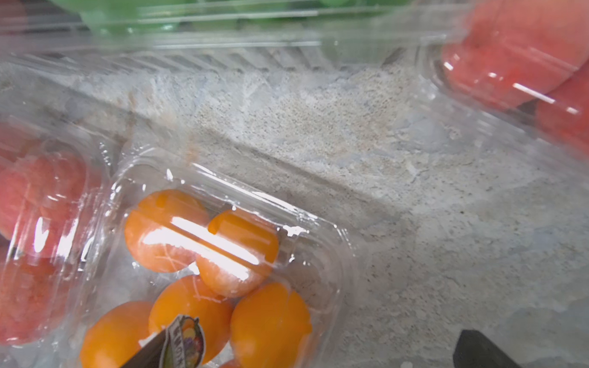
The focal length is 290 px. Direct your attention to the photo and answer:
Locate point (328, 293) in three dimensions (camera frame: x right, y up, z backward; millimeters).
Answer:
(16, -45, -127)

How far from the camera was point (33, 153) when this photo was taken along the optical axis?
135mm

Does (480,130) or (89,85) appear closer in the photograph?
(480,130)

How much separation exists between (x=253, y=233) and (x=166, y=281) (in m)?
0.057

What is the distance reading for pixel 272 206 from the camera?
13.5 cm

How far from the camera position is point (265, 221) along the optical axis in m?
0.135

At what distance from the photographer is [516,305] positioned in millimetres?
109

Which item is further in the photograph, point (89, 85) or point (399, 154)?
point (89, 85)

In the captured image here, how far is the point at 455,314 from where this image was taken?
11.3 cm

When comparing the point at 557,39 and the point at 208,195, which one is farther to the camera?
the point at 208,195

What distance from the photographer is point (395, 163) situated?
0.120 m

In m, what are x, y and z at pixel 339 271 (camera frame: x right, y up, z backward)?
(0.020, -0.036, -0.126)

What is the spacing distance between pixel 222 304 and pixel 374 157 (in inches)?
3.38

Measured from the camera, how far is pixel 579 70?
78 mm

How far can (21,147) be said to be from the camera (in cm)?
13.8

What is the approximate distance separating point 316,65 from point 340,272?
8.7 cm
